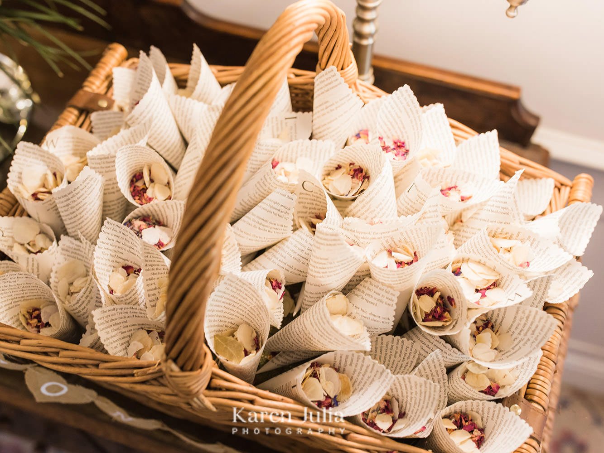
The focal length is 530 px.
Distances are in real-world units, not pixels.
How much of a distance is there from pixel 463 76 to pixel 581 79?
0.57 ft

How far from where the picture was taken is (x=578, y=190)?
0.66 metres

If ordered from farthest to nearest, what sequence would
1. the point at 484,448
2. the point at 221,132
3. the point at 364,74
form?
the point at 364,74
the point at 484,448
the point at 221,132

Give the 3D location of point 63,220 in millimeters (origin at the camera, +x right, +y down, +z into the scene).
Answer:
(-259, -6, 566)

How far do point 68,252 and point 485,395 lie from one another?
0.45 meters

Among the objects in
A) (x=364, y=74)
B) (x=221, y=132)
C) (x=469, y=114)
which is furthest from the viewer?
(x=469, y=114)

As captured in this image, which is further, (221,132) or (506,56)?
(506,56)

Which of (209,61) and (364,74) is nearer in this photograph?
(364,74)

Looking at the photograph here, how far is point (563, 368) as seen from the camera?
110 centimetres

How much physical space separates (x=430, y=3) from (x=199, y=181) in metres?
0.57

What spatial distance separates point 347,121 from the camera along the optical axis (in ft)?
2.03

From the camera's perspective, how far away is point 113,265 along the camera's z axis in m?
0.53

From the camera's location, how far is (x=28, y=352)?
49 centimetres

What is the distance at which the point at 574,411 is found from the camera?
106 centimetres

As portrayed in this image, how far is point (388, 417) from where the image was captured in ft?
1.62

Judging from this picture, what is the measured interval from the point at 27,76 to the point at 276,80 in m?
0.69

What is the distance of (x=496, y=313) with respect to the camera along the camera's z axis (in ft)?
1.72

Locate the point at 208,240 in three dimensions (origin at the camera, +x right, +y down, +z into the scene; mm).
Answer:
(-63, 10, 353)

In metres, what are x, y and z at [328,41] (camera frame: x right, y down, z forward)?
(0.03, -0.20, 0.57)

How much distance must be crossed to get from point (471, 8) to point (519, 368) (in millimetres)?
519

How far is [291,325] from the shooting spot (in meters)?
0.50

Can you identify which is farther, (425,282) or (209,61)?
(209,61)

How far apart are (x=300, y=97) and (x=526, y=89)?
1.32ft
